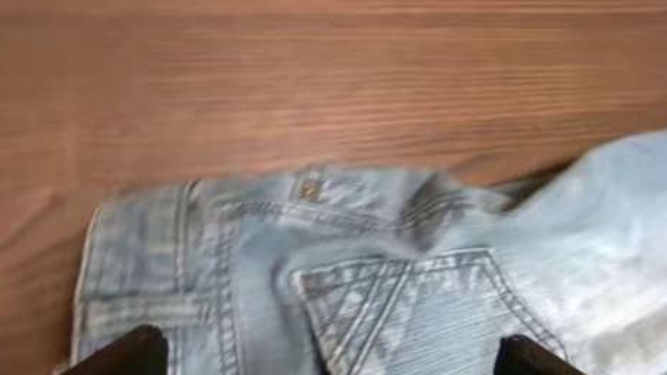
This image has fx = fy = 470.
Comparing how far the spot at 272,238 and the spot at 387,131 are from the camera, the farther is the spot at 387,131.
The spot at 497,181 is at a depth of 27.9 cm.
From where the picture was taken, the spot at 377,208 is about 25.1 cm away.
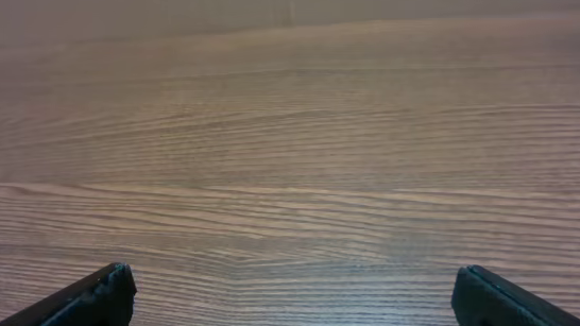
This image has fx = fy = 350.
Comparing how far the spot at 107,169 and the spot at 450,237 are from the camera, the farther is the spot at 107,169.
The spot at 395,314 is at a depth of 22.6 cm.
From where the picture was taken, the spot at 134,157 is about 38.1 cm away.
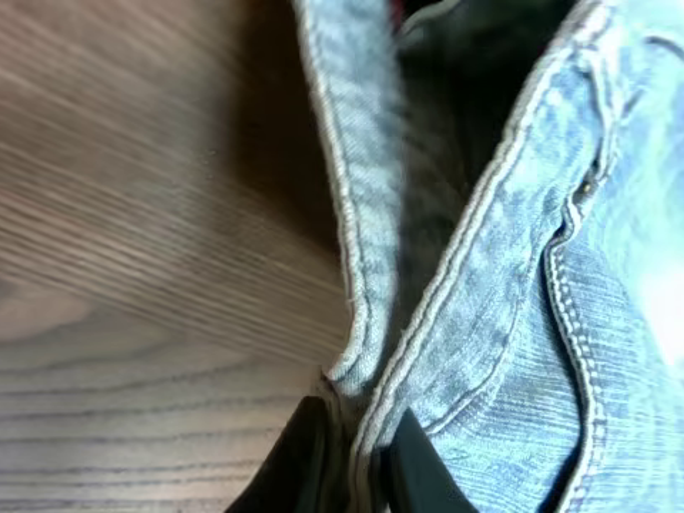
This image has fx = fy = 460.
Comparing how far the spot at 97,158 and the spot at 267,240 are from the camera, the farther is the spot at 267,240.
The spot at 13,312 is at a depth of 16.2 cm.
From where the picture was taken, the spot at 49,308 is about 16.6 cm away.
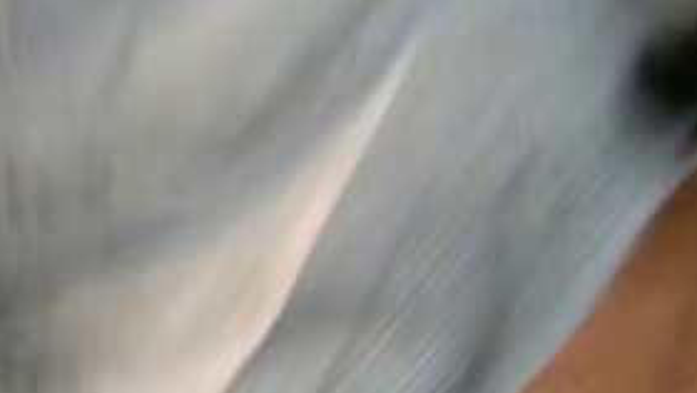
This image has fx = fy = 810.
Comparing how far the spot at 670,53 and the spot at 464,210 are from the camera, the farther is the spot at 670,53.
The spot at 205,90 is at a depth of 25.6 cm.
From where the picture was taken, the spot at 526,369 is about 27.7 cm away.
